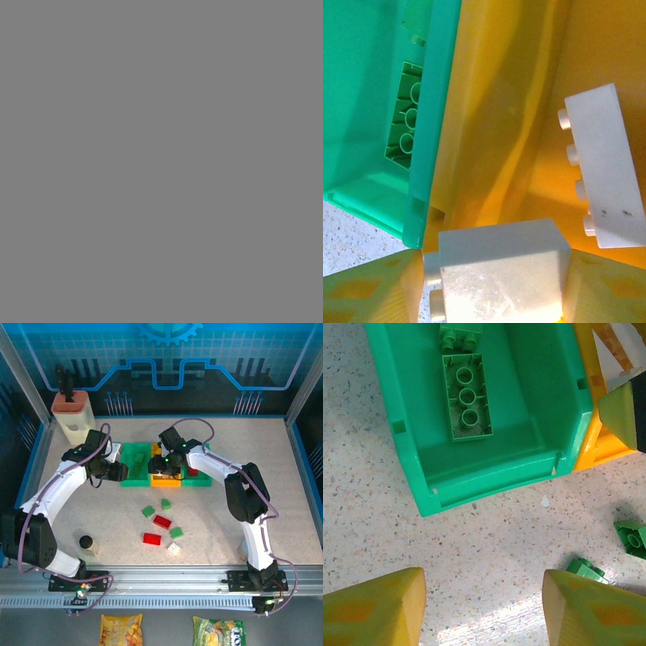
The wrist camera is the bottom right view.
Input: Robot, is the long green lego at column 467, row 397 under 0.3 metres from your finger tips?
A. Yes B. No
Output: A. Yes
